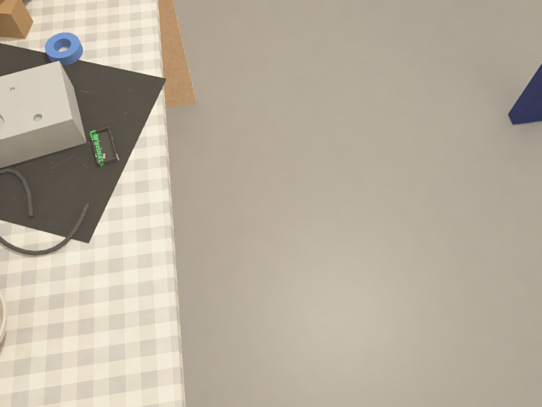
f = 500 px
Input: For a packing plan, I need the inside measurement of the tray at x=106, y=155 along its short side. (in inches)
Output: 1
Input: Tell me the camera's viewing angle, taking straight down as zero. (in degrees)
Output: 27
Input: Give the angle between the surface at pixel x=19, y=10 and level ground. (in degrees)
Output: 90
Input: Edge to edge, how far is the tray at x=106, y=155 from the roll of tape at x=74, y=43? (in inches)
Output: 7
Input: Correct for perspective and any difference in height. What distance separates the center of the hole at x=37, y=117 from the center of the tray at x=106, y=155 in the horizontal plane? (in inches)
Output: 4
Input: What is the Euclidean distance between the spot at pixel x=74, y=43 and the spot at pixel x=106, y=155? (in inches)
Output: 10
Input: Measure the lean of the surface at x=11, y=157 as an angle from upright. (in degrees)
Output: 0
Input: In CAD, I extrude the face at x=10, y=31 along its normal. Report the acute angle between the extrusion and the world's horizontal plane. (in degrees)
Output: 0
